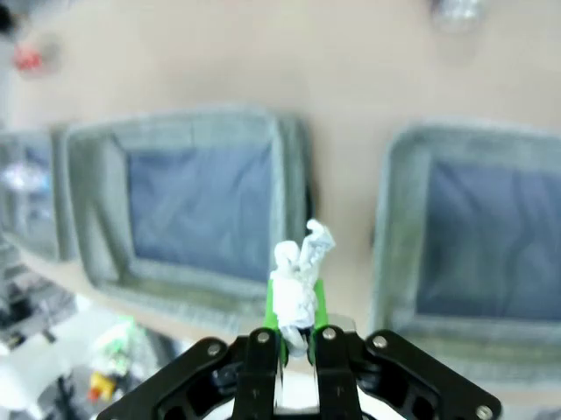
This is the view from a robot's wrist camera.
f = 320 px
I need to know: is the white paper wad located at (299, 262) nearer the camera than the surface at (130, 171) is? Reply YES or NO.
YES.

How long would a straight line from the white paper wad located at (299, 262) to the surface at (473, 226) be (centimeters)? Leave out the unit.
21

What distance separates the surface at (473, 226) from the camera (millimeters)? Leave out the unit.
262

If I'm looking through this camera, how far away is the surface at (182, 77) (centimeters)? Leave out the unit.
35

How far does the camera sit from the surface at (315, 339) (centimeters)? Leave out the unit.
10

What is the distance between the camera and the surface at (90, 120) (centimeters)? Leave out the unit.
42

